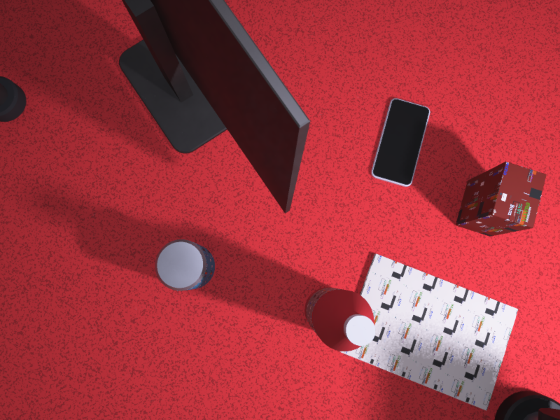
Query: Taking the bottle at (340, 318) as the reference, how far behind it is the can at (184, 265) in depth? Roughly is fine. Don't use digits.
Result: fifteen centimetres
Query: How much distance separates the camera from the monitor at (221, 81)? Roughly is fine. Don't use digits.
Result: forty-four centimetres
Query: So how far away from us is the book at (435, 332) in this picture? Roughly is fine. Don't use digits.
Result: seventy-six centimetres
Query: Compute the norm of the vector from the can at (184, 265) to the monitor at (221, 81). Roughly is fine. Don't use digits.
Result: thirty-two centimetres
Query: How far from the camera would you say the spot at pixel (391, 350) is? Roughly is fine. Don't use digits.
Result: seventy-six centimetres
